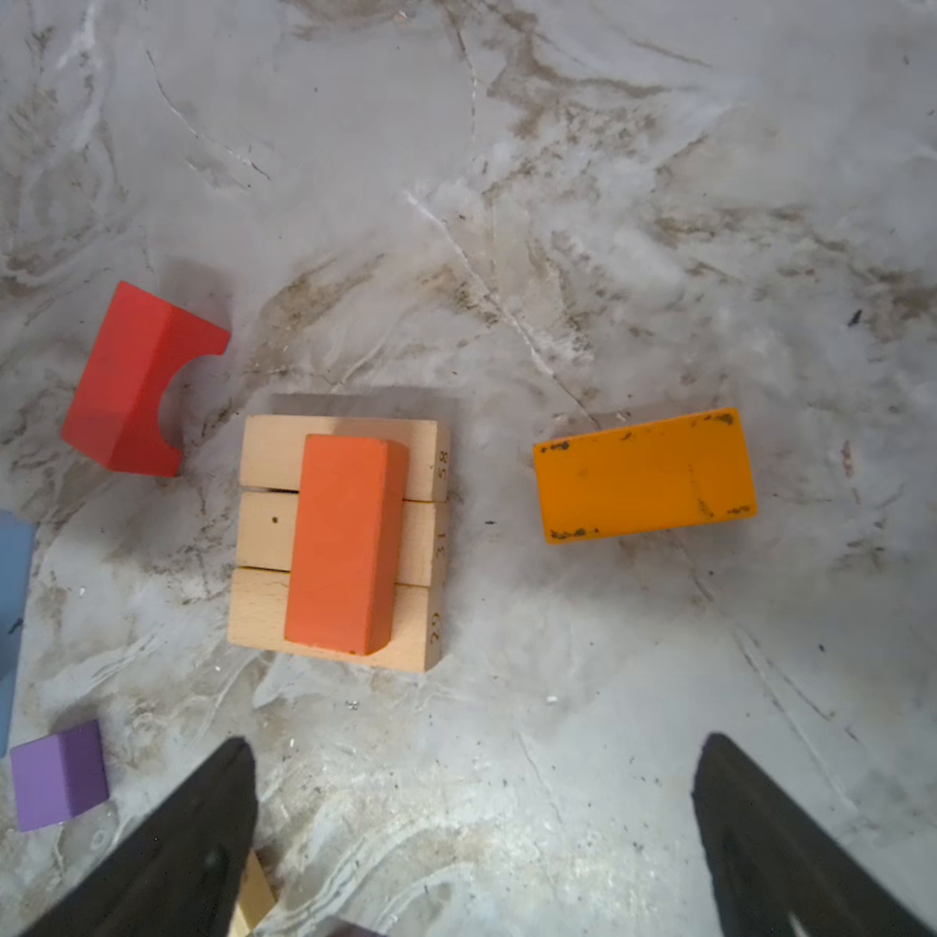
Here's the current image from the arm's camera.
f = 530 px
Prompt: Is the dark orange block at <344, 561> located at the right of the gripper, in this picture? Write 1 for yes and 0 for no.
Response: 0

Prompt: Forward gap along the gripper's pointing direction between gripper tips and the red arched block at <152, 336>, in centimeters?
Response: 12.5 centimeters

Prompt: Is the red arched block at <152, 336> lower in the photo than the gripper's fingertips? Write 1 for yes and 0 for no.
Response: 0

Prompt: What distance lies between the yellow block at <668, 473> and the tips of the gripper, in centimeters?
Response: 8.9 centimeters

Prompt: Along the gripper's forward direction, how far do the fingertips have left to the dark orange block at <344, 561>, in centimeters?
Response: 6.7 centimeters

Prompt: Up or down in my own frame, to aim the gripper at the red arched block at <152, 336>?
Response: up

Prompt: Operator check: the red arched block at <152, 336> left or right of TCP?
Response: left

